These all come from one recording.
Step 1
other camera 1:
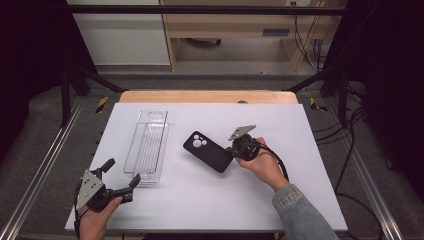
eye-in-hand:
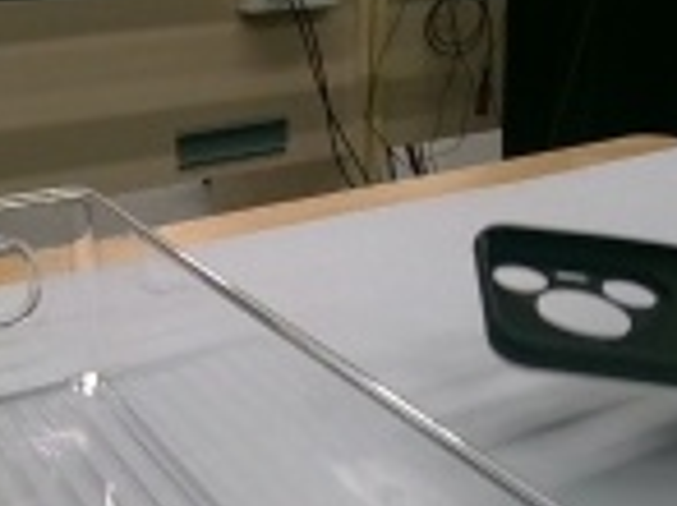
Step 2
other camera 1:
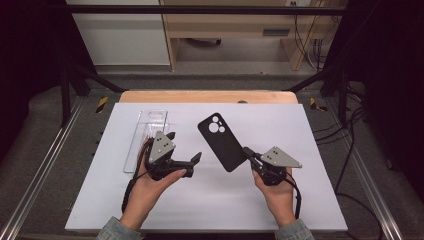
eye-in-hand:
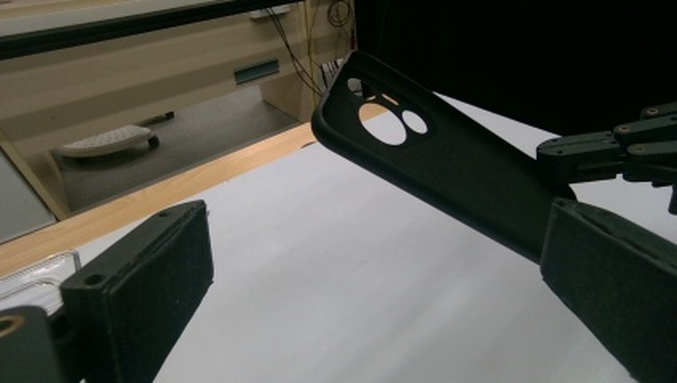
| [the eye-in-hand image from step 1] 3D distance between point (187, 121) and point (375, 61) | 0.4m |
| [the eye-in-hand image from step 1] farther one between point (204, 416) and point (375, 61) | Point (375, 61) |
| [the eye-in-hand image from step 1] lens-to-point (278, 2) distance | 1.6m |
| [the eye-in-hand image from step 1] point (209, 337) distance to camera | 0.3m |
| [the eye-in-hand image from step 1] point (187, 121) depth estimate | 1.6m |
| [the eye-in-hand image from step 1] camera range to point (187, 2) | 1.6m |
